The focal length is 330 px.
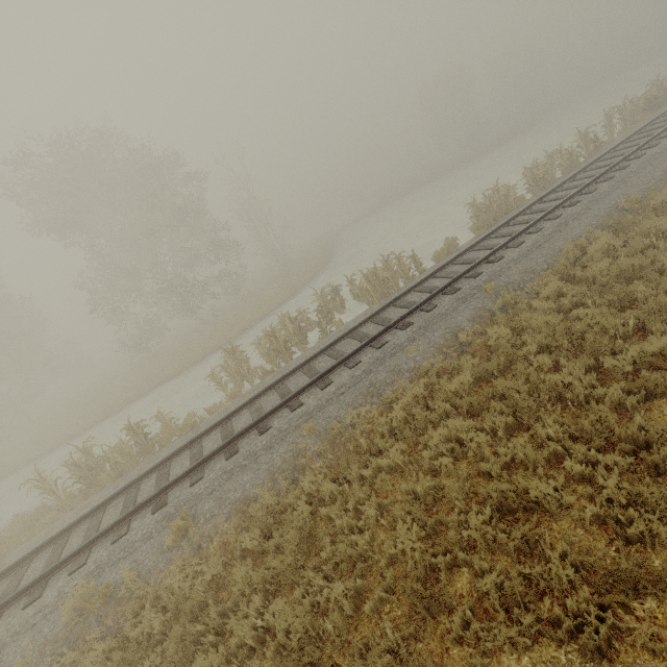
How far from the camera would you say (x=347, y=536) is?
549 centimetres

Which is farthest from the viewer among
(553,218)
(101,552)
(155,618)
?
(553,218)

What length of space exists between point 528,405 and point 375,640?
4.34m

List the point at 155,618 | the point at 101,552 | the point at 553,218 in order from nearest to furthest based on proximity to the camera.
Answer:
the point at 155,618
the point at 101,552
the point at 553,218

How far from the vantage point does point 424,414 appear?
268 inches

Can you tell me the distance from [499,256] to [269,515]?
395 inches

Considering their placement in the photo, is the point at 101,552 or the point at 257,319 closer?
the point at 101,552

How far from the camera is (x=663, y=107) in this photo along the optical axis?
18.2 meters

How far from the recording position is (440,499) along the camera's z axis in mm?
5477

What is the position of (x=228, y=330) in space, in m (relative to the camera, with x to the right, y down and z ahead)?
(-7.42, -0.18, 23.64)

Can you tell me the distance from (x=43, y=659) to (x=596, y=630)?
8.82m

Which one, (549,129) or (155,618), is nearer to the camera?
(155,618)

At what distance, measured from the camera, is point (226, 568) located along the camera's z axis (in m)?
6.41

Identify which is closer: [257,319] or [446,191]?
[257,319]

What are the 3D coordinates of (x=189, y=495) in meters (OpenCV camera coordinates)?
(-3.41, 3.83, 7.88)

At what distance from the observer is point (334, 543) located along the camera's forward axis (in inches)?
227

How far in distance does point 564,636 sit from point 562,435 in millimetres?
2626

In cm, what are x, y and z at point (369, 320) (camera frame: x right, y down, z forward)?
(124, -45, 1155)

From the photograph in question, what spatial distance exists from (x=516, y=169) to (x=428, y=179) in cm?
2276

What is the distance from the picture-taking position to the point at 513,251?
427 inches
